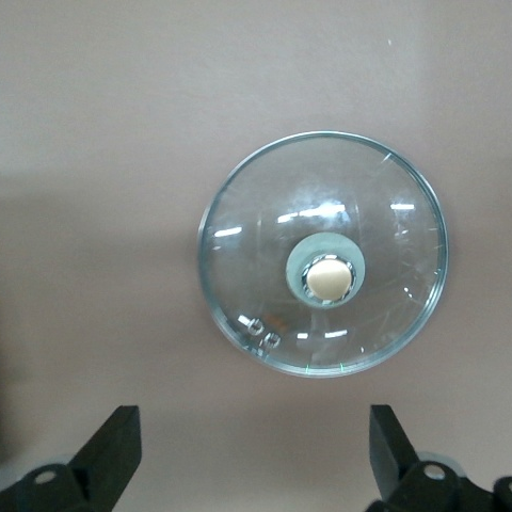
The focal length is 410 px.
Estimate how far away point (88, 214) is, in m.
0.389
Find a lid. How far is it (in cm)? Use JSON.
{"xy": [322, 251], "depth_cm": 36.2}
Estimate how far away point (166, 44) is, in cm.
35.6
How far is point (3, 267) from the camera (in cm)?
40.0
